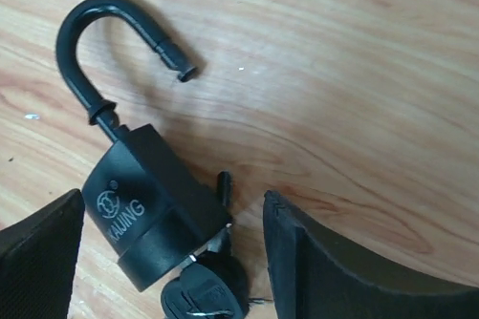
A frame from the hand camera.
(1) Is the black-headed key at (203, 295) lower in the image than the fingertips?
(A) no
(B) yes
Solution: (B)
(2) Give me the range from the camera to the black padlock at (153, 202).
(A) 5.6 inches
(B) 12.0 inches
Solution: (A)
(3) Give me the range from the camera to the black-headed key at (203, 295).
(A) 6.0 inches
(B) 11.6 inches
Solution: (A)
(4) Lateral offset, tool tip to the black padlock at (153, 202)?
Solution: 0.3 inches left.
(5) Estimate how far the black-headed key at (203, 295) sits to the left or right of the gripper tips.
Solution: 0.4 inches right.
